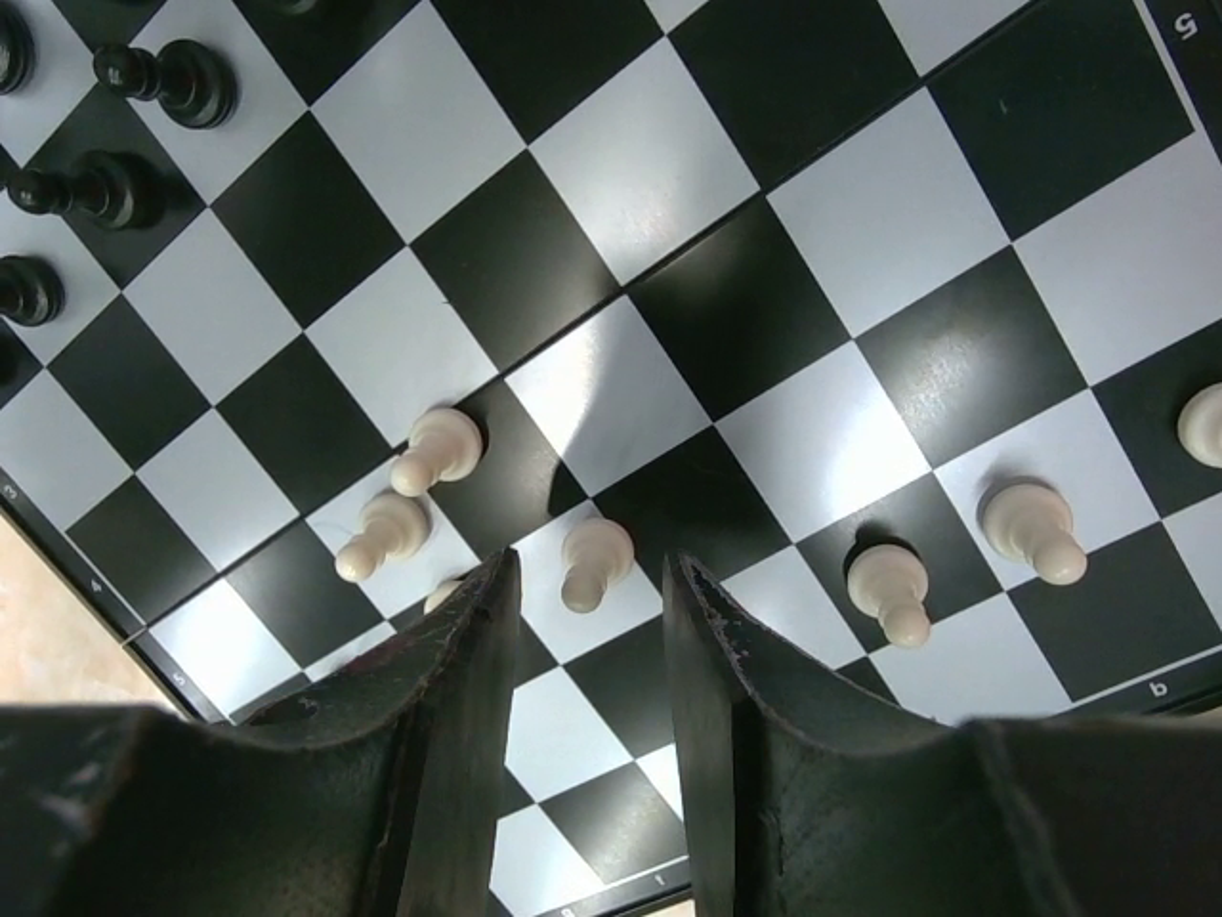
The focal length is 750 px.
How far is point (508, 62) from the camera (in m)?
0.136
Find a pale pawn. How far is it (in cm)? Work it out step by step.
Pixel: (888, 581)
Endpoints: (851, 599), (927, 594)
Apparent size = √((927 − 851)² + (599 − 594)²) = 76 px
Real size ≈ 1.5 cm
Depth = focal length × real size / apparent size = 750 × 1.5 / 76 = 14.8 cm
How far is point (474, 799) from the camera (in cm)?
8.9
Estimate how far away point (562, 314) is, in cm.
15.0
